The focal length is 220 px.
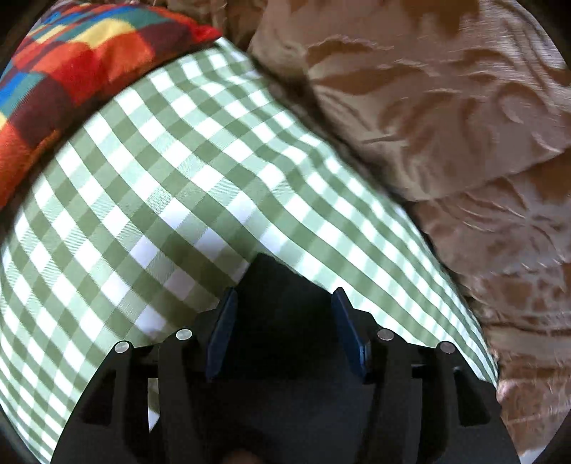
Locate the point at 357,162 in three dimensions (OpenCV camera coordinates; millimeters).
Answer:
(67, -71, 189)

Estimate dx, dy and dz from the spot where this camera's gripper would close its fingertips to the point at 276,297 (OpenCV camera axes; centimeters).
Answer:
(-0.6, 0.1, 0.2)

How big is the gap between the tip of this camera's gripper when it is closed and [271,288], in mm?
10

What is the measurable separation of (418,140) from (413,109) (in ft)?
0.084

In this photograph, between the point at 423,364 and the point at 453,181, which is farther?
the point at 453,181

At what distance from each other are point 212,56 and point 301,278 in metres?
0.205

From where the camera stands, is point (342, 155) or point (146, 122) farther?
point (342, 155)

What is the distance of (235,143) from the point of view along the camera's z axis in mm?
143

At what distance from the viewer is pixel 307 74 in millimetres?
132

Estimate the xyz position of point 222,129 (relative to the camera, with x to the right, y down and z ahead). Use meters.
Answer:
(-0.046, -0.080, 0.141)

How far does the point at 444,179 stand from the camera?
13.6 centimetres

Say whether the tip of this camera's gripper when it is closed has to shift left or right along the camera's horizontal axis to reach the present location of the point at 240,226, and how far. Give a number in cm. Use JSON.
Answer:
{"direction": "left", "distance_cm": 2.8}

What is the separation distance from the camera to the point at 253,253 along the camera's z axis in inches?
5.30

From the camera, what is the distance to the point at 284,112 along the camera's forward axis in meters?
0.168

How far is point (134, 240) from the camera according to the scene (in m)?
0.109

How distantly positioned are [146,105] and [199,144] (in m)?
0.056

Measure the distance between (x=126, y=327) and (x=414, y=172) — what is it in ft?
0.764

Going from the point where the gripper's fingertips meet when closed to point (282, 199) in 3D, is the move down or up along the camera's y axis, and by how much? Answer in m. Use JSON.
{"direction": "up", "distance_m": 0.062}

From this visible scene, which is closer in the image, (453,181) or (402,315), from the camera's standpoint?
(453,181)

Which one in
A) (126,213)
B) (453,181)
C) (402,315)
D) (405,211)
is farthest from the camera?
(405,211)

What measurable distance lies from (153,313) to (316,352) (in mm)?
105

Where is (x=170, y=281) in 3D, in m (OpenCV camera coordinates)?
(-0.066, 0.024, 0.112)

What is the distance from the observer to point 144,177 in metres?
0.116

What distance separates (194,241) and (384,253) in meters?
0.147

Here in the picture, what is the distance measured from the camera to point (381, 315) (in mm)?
157

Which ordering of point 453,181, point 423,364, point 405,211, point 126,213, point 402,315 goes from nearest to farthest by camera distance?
point 423,364, point 126,213, point 453,181, point 402,315, point 405,211

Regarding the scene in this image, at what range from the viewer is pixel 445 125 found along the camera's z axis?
0.313ft
